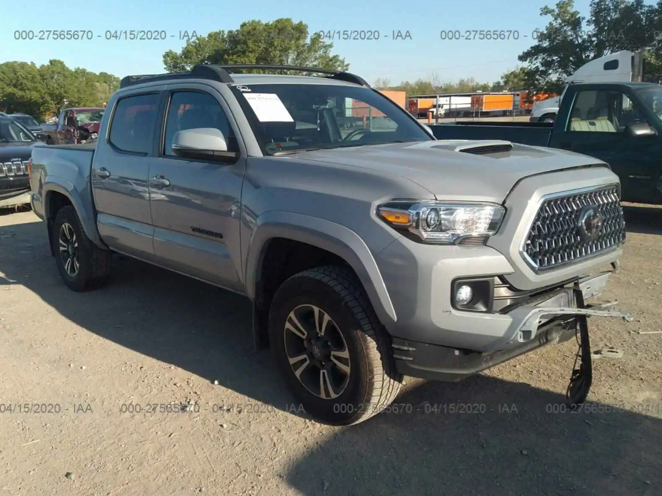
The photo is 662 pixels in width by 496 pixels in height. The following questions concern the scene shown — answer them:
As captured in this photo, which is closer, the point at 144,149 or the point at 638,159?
the point at 144,149

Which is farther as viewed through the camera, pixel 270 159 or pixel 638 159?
pixel 638 159

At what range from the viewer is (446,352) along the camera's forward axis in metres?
2.88

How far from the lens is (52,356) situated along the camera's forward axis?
451 cm

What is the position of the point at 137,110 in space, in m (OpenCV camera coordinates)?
(-1.59, -1.14, 4.96)

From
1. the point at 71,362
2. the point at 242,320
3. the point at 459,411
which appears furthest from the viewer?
the point at 242,320

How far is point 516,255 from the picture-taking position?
2832 mm

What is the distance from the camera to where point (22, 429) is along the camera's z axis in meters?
3.52

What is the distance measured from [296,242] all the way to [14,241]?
6689 mm

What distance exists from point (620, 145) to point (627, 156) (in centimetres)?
17

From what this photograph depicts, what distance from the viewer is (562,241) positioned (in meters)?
3.07

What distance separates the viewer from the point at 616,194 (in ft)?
11.7

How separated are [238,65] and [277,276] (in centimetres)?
196

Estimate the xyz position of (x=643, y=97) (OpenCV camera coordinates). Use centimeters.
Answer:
(400, -193, 779)

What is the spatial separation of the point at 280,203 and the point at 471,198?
108 centimetres

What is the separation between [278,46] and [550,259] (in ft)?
133

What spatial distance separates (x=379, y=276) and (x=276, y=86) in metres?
1.94

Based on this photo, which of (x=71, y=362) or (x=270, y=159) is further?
(x=71, y=362)

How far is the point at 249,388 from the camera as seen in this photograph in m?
3.91

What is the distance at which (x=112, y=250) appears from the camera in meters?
5.47

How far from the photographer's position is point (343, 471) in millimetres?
2997

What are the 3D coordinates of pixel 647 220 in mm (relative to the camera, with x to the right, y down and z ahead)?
(4535, -396, 8674)

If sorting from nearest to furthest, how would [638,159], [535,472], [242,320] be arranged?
[535,472] → [242,320] → [638,159]
